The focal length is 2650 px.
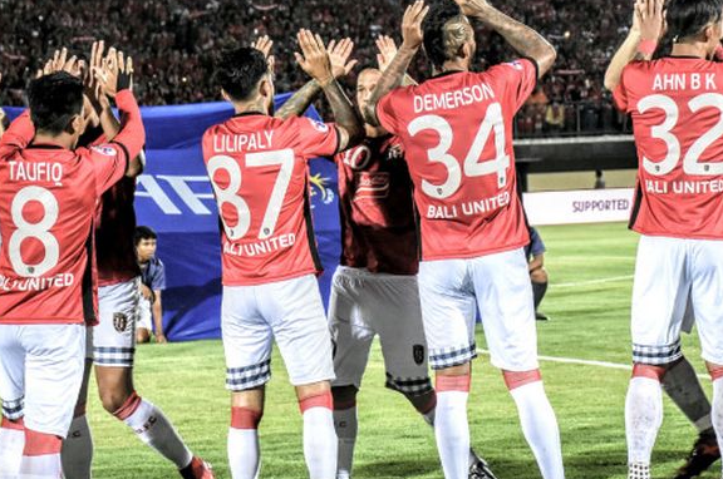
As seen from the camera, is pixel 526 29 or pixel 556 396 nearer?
pixel 526 29

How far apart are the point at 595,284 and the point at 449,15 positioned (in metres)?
27.3

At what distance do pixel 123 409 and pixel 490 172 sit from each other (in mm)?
2684

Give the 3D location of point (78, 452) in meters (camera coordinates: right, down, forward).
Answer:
(-1.50, 1.13, 14.01)

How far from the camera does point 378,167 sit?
49.0 ft

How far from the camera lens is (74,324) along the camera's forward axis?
1210 centimetres

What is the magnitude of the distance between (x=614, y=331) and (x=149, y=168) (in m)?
5.54

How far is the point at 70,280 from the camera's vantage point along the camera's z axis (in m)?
12.1

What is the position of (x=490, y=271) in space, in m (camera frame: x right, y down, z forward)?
(0.63, 0.16, 12.89)

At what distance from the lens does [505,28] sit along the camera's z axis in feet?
43.1

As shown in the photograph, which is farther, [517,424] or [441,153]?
[517,424]

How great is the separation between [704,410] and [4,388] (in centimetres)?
503

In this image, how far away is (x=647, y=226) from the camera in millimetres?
13520

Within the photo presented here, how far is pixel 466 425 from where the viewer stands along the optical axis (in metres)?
13.1

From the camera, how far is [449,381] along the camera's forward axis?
13.0m

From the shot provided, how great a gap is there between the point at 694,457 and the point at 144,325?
1494 centimetres

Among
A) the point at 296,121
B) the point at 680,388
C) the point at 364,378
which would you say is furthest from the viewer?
the point at 364,378

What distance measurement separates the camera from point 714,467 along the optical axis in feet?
52.5

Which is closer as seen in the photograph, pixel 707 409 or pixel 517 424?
pixel 707 409

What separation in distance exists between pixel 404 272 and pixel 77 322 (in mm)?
3245

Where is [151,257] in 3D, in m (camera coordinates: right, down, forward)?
(-2.21, 0.19, 27.81)

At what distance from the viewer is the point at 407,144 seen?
13084mm

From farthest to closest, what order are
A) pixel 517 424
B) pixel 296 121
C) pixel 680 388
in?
pixel 517 424 → pixel 680 388 → pixel 296 121
